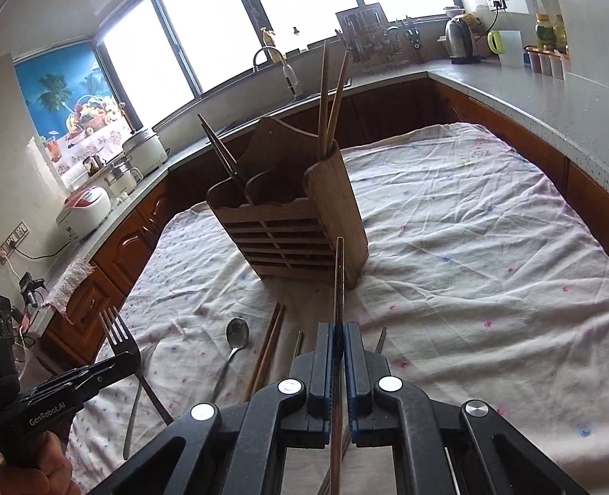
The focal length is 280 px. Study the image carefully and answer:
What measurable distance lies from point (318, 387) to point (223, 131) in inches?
66.93

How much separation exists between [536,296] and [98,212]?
162.0cm

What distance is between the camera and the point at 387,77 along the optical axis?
1028 mm

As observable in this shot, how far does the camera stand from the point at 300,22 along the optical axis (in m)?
1.42

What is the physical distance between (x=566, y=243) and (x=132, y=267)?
4.668 ft

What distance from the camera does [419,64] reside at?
1.15 meters

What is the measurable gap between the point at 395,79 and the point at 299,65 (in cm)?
74.4

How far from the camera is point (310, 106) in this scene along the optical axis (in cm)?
114.9

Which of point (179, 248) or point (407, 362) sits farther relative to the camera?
point (179, 248)

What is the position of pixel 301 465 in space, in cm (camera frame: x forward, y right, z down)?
(17.5, -0.7, 17.1)

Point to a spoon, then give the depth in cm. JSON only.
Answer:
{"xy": [236, 337], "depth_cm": 30.4}

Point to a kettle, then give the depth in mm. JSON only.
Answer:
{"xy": [460, 40], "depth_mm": 853}

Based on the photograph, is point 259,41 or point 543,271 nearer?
point 543,271

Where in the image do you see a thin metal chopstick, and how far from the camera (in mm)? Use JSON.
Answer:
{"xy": [338, 282], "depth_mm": 145}

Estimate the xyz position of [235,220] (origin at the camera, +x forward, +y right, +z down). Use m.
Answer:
(0.313, -0.078, -0.030)

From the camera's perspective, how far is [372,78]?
1129 millimetres

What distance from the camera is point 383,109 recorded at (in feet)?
3.63

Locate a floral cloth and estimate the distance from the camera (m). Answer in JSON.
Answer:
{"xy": [489, 263], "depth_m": 0.242}

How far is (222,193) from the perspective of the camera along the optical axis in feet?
1.05

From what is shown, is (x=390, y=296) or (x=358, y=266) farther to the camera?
(x=358, y=266)

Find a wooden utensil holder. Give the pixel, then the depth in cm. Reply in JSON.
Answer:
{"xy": [282, 227], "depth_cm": 28.2}

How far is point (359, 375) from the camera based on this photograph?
0.253 ft
